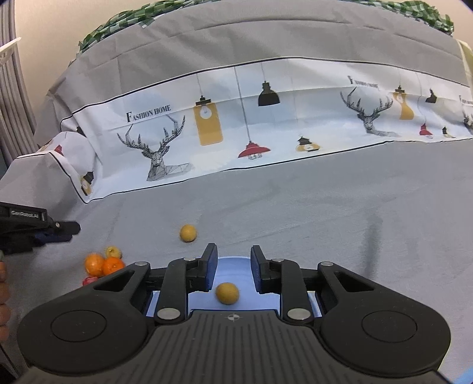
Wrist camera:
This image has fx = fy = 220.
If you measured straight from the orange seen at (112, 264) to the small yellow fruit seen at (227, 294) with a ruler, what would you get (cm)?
The straight-line distance between the orange seen at (112, 264) and the small yellow fruit seen at (227, 294) is 17.7 centimeters.
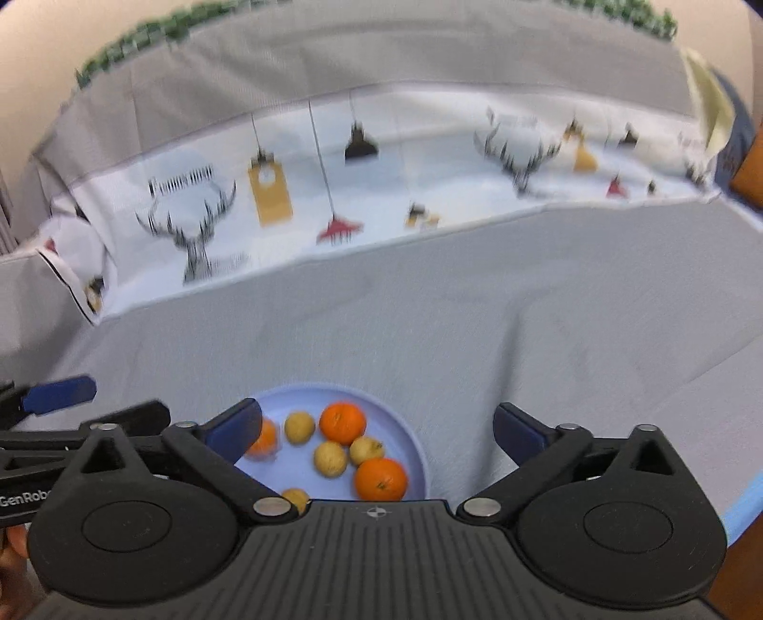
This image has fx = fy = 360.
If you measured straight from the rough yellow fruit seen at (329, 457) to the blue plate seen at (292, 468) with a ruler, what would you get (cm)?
The straight-line distance between the rough yellow fruit seen at (329, 457) and the blue plate seen at (292, 468) is 4.1 centimeters.
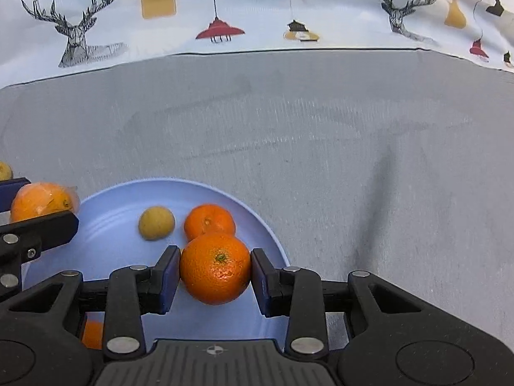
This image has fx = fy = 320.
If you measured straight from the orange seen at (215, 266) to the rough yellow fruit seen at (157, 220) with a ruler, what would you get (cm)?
The straight-line distance between the orange seen at (215, 266) and the rough yellow fruit seen at (157, 220) is 11.9 centimeters.
